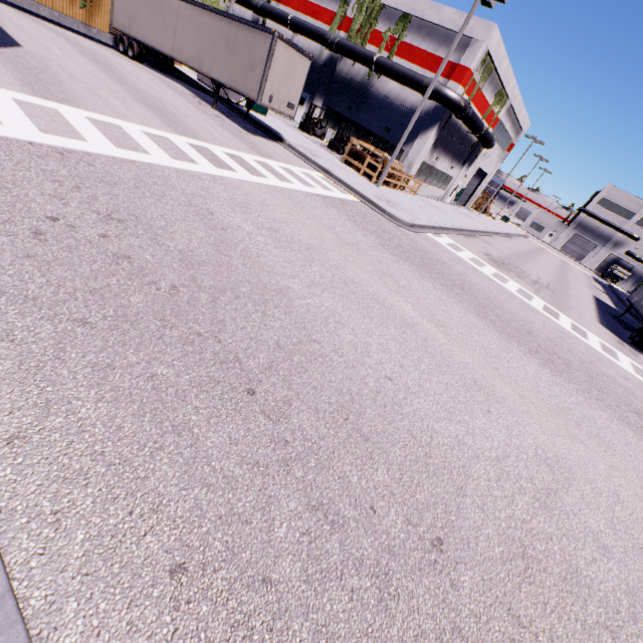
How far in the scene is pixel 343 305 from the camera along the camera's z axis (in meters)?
6.57

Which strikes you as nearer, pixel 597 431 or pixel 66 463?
pixel 66 463

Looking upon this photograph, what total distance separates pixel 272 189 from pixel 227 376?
8.55 m

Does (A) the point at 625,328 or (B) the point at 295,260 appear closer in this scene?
(B) the point at 295,260

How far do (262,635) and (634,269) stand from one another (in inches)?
3679

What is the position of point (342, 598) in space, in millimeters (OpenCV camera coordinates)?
(169, 2270, 2637)

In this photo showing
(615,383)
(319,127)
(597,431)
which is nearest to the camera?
(597,431)

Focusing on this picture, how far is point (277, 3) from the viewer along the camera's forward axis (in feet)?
97.8

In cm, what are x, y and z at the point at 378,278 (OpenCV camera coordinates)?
(153, -115, 866)

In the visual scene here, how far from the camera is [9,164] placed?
5234mm

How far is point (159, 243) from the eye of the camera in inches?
212

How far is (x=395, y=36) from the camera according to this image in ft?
79.9

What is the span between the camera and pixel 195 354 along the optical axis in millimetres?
3916

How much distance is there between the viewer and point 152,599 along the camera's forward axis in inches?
84.7

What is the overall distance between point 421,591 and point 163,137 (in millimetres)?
12120

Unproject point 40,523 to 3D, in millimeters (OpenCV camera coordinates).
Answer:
(-1914, 1380, 2191)

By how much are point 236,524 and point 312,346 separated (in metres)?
2.78

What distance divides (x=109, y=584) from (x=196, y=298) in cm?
334

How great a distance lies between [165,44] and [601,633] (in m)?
27.1

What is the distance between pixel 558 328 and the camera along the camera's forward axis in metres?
13.6

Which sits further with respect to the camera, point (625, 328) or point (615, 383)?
point (625, 328)

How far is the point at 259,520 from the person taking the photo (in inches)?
111

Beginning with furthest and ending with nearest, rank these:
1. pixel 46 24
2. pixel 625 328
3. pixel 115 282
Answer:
pixel 625 328 → pixel 46 24 → pixel 115 282
